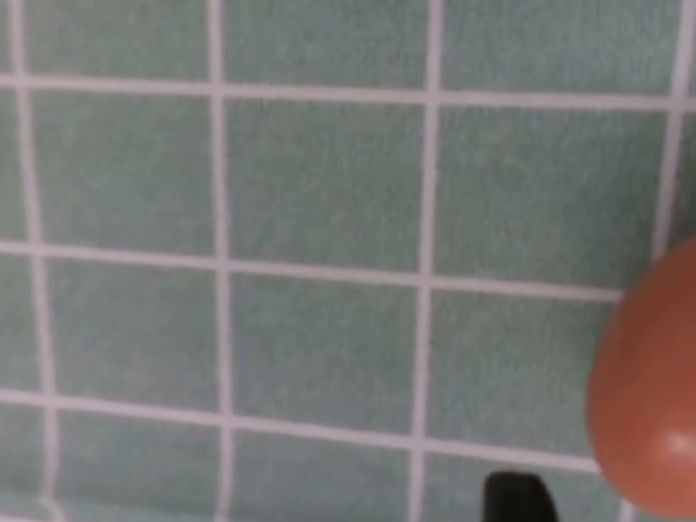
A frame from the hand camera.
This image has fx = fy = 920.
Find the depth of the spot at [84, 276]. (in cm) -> 23.1
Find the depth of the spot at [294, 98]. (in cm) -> 20.4
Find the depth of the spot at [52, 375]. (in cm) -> 24.2
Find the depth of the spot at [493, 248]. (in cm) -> 20.1
